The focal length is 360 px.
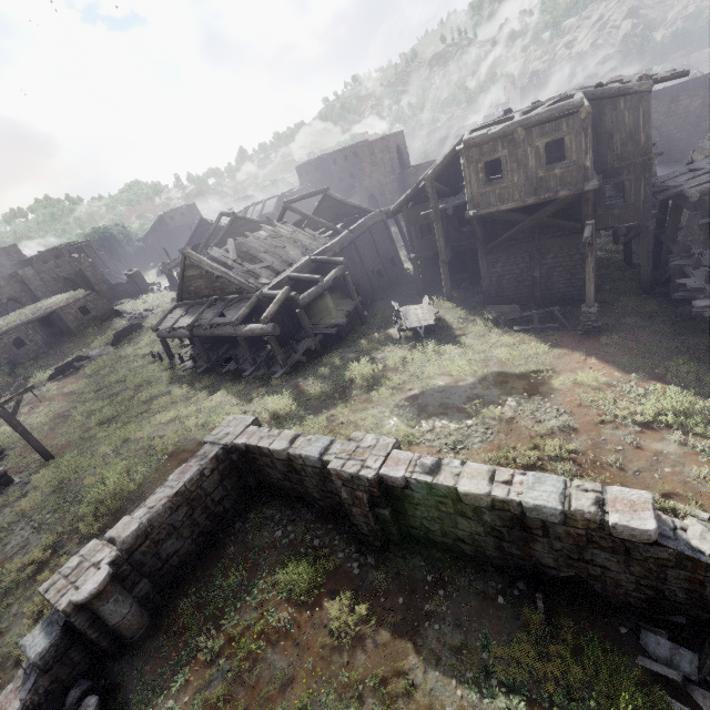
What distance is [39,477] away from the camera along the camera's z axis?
14.1m

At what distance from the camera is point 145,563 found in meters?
8.77

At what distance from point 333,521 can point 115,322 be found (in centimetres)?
3200

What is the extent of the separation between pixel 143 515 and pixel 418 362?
11953 millimetres

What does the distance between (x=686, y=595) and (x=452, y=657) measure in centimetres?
404

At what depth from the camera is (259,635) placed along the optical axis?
7.70 metres

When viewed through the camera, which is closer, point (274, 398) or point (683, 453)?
point (683, 453)

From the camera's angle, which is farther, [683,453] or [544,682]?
[683,453]

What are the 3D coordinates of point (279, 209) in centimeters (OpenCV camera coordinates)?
(-1321, -2536, 6172)

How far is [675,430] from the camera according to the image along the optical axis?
9914 mm

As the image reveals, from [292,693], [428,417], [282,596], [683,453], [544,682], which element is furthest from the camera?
[428,417]

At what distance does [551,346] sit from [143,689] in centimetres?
1682

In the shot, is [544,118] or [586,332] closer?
[544,118]

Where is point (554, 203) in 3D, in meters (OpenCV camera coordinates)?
(8.76, -6.66, 15.62)

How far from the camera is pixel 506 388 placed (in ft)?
44.3

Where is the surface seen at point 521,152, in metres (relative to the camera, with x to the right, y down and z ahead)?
(6.94, -8.42, 14.76)

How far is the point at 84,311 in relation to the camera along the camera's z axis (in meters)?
37.4

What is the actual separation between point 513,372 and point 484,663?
1021 cm

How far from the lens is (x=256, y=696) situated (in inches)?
265

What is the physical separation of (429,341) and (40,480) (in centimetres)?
1746

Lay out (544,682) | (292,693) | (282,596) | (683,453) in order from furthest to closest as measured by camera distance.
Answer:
1. (683,453)
2. (282,596)
3. (292,693)
4. (544,682)

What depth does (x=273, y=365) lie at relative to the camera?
1895cm

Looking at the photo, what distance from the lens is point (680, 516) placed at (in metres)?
7.78
